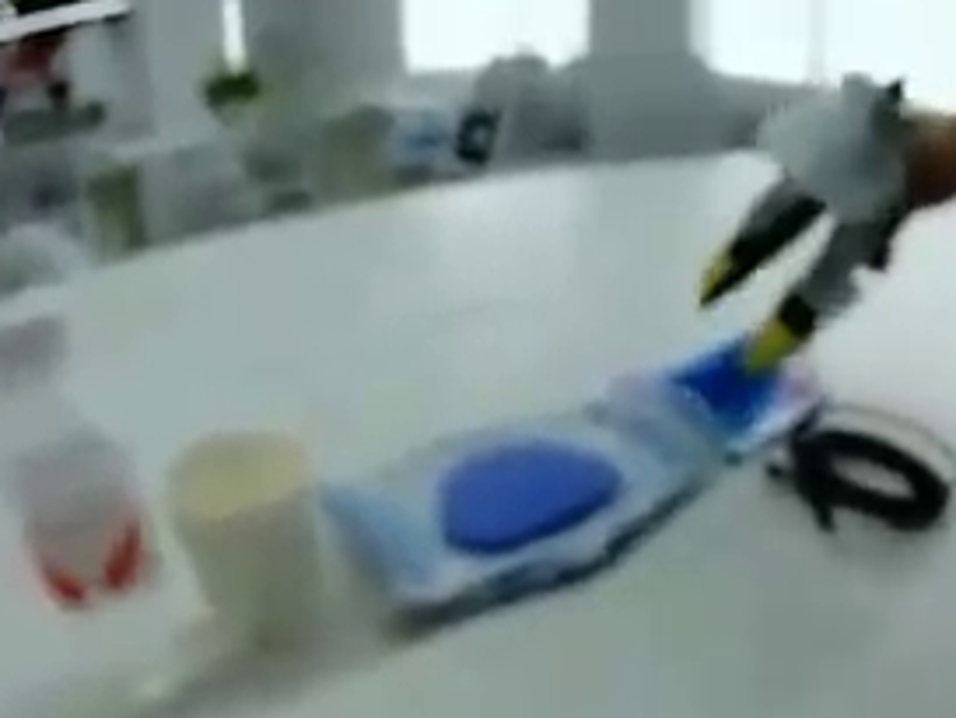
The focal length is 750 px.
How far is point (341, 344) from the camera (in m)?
0.640
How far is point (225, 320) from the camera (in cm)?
71.7
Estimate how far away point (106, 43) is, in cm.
426.8
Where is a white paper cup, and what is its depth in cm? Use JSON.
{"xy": [239, 492], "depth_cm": 30.4}
